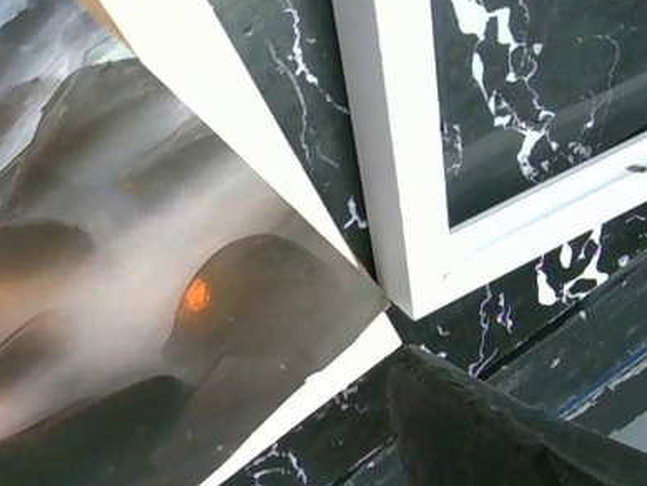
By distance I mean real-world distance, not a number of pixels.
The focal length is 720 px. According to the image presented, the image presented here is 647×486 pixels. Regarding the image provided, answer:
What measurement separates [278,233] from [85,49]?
0.316 ft

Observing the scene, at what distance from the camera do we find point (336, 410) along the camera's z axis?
33.1 cm

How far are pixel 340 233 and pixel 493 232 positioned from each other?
0.060 m

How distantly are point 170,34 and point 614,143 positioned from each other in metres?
0.213

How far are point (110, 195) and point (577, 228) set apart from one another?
0.618 ft

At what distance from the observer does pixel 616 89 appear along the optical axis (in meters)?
0.322

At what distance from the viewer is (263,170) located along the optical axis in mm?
246

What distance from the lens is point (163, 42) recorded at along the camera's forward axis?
0.679 feet

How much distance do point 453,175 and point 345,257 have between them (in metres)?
0.057

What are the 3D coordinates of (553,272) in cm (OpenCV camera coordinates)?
(10.5, 1.4, 36.2)

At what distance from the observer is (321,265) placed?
0.274 metres

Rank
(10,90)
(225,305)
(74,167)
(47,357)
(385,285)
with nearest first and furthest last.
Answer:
1. (10,90)
2. (74,167)
3. (47,357)
4. (225,305)
5. (385,285)

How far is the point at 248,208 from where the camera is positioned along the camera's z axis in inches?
9.83

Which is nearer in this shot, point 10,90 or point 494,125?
point 10,90

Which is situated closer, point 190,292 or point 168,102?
point 168,102

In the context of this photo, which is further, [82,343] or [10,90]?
[82,343]

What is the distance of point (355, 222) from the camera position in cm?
28.4

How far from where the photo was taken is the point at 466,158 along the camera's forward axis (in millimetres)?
297

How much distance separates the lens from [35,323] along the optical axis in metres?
0.227

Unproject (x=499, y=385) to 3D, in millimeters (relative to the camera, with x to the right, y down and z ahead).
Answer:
(89, 74, 393)

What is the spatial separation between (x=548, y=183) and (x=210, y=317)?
143mm

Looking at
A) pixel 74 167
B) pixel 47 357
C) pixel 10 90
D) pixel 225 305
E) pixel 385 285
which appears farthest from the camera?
pixel 385 285

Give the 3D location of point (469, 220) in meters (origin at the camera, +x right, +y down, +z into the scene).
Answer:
(0.055, -0.008, 0.294)
